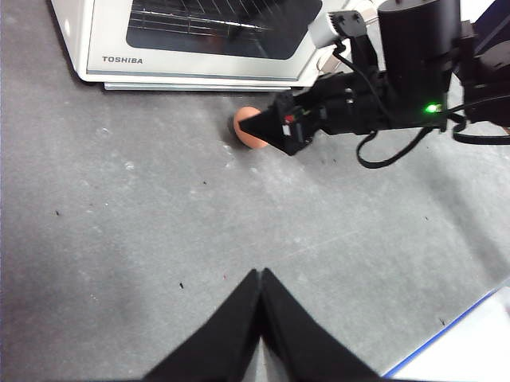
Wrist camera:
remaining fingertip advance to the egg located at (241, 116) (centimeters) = 35
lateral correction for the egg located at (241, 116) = left
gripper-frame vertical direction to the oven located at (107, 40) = up
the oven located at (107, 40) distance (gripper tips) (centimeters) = 33
